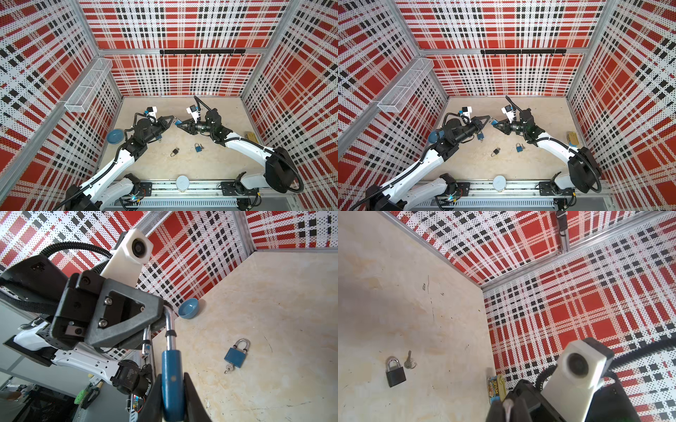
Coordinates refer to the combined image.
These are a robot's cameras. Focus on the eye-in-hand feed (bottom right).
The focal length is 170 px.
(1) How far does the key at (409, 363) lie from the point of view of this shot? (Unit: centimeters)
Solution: 39.8 cm
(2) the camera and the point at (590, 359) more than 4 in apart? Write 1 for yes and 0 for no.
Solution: 1
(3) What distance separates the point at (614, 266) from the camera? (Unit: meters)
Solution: 0.730 m
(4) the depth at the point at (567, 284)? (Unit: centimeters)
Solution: 79.3 cm
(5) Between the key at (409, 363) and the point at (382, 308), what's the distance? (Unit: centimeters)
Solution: 12.6 cm
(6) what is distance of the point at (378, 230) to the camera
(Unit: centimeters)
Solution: 42.5 cm
